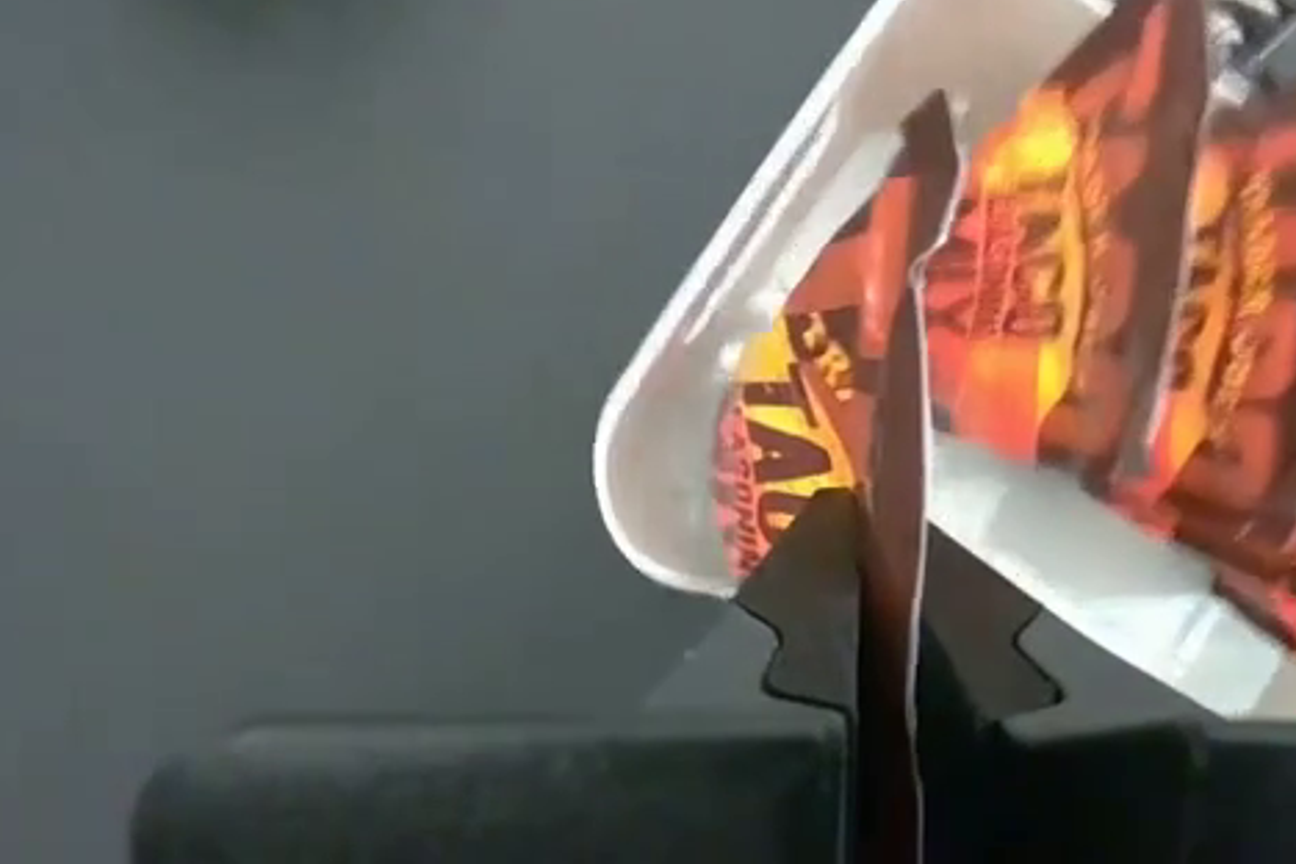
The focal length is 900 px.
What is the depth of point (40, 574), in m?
0.228
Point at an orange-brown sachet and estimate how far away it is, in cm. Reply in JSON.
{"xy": [1059, 264], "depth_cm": 15.7}
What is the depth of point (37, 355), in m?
0.231
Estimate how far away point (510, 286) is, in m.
0.243
